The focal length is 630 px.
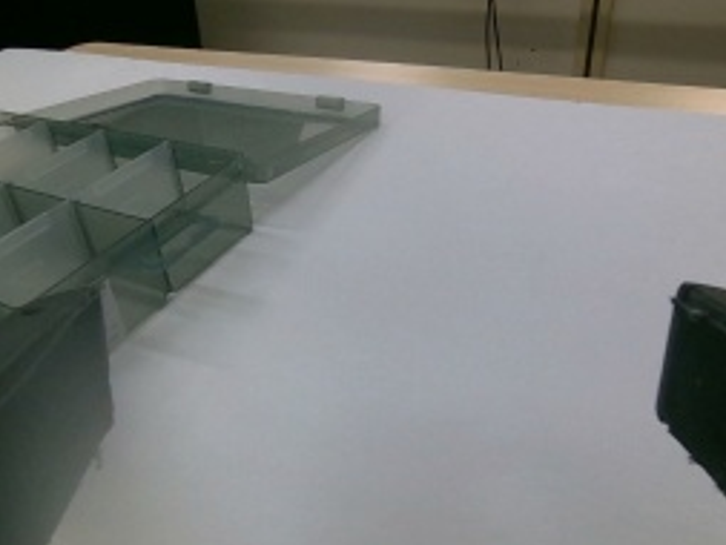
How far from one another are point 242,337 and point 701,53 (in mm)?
1488

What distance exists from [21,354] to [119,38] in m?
1.354

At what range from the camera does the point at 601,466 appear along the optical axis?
0.189 metres

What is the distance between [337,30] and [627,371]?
1.567m

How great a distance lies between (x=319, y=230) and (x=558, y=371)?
0.135 m

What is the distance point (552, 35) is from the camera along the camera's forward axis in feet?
4.839

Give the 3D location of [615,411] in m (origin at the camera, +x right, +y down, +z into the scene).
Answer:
(0.081, 0.045, 0.206)

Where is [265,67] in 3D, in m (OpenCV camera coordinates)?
(-0.093, -0.195, 0.586)

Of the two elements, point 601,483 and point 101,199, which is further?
point 101,199

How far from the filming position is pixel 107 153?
33.0 cm

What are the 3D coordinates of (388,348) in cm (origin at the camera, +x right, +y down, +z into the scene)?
(0.9, 2.9, 23.6)

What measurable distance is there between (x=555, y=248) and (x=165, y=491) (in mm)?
190

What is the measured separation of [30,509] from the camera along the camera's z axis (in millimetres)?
69

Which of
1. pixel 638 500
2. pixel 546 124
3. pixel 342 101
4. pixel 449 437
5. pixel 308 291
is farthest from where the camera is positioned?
pixel 342 101

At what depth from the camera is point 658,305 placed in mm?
246

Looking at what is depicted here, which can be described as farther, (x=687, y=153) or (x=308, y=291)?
(x=687, y=153)

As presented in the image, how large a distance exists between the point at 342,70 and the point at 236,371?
40.1 cm

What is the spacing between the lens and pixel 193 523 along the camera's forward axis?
0.593ft

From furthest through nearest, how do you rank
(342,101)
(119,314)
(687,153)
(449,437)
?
(342,101), (687,153), (119,314), (449,437)

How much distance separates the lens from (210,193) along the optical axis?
10.78 inches

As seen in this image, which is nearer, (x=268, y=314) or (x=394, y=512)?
(x=394, y=512)

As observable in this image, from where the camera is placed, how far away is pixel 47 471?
73 mm

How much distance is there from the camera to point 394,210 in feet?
1.039
